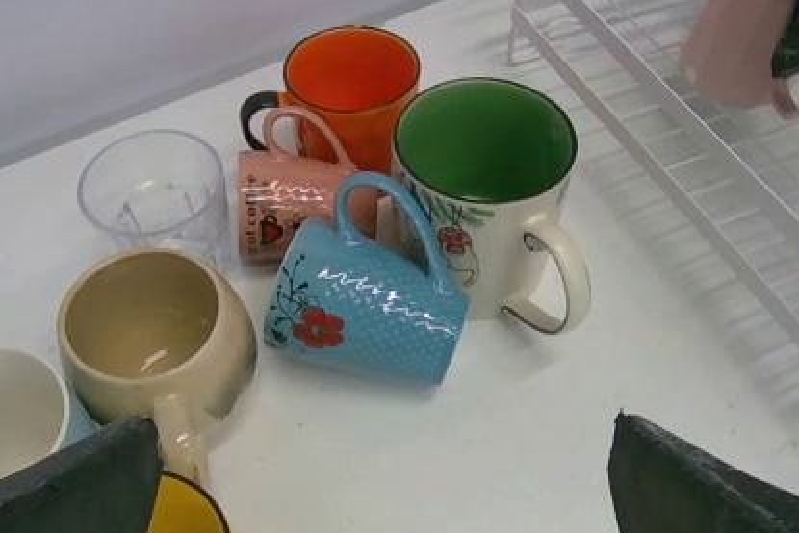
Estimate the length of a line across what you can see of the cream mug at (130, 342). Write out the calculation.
True span ~ 10.0 cm
Edge pixels: (60, 312), (242, 390)
Span in the image = sqrt((242 - 60)**2 + (390 - 312)**2) = 198 px
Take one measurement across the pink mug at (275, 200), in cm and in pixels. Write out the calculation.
True span ~ 9.5 cm
Edge pixels: (241, 250), (328, 126)
Span in the image = sqrt((328 - 241)**2 + (250 - 126)**2) = 151 px
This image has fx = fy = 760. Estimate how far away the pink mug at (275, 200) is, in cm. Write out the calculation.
Depth = focal length * true span / span in the image = 760 * 9.5 / 151 = 47.8 cm
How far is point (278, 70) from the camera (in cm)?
61.7
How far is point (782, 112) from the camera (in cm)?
49.5
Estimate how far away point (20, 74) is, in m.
0.552
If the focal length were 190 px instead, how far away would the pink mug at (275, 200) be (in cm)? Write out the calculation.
Depth = focal length * true span / span in the image = 190 * 9.5 / 151 = 12.0 cm
